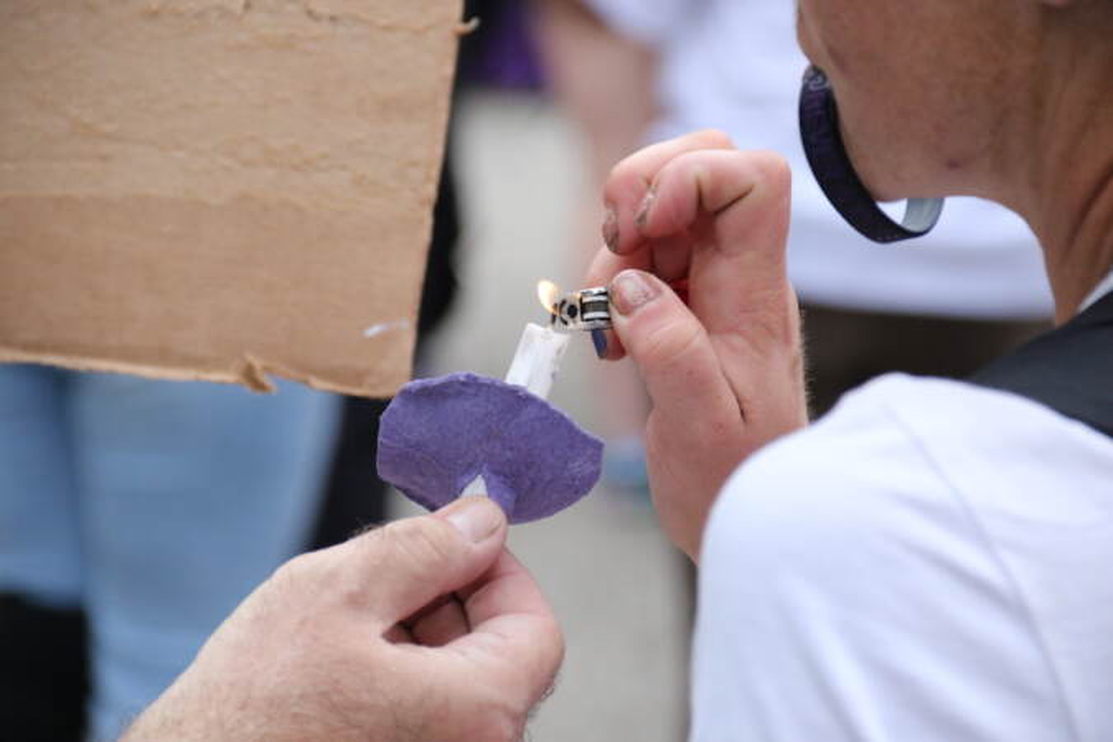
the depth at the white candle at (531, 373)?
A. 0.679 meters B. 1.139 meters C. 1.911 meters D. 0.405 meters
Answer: A
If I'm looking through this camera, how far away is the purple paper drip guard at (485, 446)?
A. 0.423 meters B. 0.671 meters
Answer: B
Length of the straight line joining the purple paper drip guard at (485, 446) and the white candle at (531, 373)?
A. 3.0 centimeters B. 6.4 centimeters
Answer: A
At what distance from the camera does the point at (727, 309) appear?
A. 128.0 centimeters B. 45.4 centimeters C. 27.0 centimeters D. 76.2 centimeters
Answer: D
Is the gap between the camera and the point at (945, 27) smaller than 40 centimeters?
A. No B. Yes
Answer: A
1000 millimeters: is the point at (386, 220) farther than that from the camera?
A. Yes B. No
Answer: B
